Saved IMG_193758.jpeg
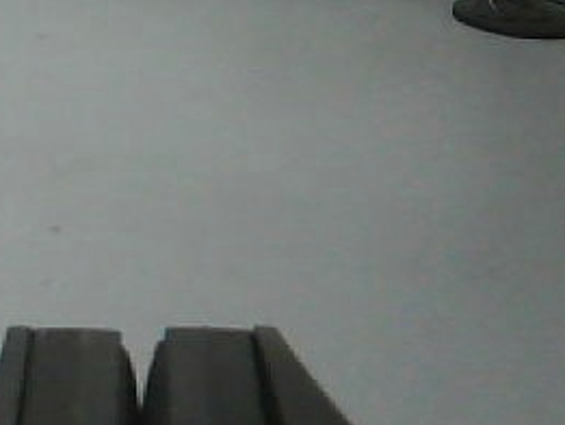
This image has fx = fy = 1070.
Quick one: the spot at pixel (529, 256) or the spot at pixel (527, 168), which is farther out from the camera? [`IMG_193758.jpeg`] The spot at pixel (527, 168).
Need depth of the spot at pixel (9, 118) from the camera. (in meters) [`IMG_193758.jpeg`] 2.43 m.
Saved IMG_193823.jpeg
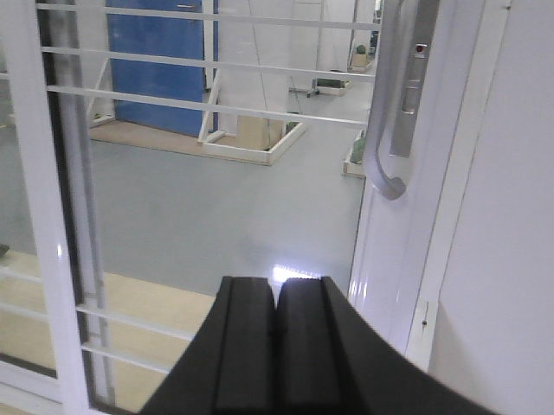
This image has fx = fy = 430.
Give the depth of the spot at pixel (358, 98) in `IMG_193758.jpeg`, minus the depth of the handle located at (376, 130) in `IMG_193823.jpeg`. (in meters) 2.22 m.
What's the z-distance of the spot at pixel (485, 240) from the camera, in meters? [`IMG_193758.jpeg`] 2.16 m.
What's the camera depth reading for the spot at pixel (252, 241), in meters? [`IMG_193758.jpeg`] 2.04 m.
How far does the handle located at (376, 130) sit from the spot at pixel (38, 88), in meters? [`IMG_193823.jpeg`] 0.56 m.
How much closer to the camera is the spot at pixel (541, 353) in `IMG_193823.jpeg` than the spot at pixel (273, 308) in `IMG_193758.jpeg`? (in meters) 1.18 m.
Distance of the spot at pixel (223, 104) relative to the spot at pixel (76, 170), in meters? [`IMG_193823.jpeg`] 0.31 m.
